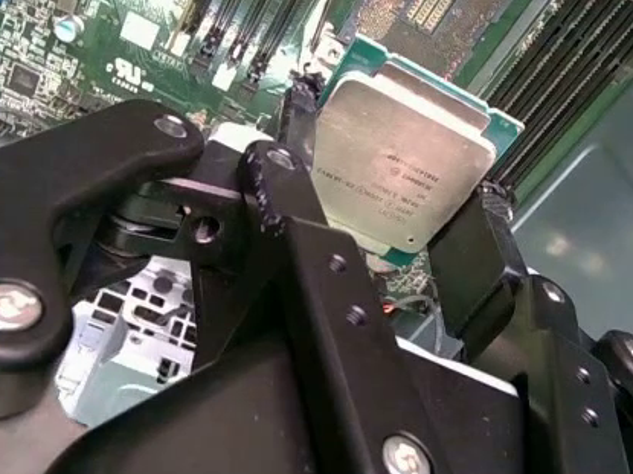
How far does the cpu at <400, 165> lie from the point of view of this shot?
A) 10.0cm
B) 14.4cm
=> B
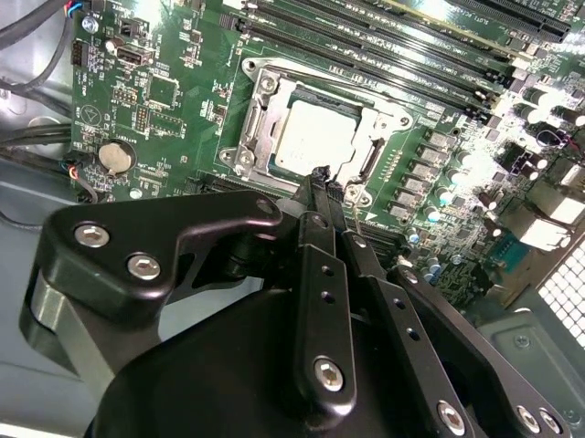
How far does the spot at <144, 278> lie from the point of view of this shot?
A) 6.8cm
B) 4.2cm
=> A
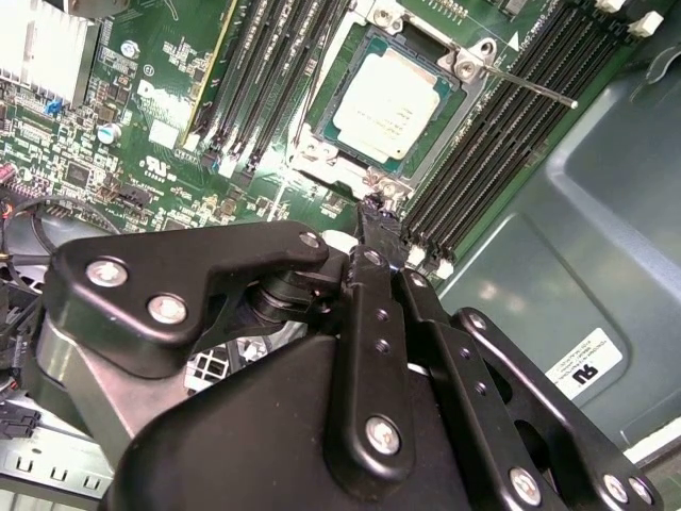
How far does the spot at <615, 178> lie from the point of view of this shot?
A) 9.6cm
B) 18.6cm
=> B
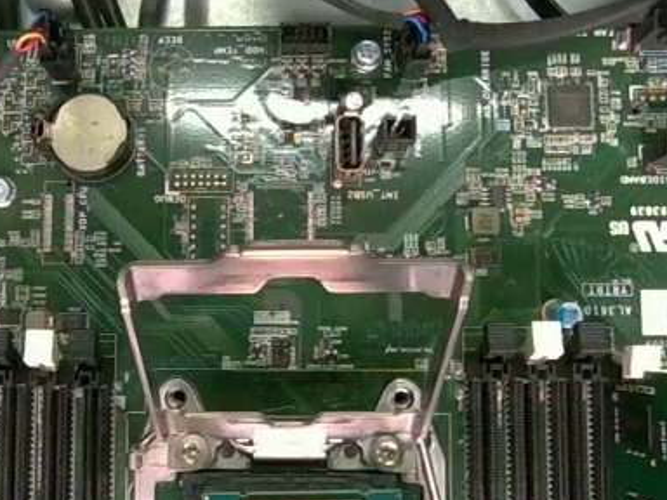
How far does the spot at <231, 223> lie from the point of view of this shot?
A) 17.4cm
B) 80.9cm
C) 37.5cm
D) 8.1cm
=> A
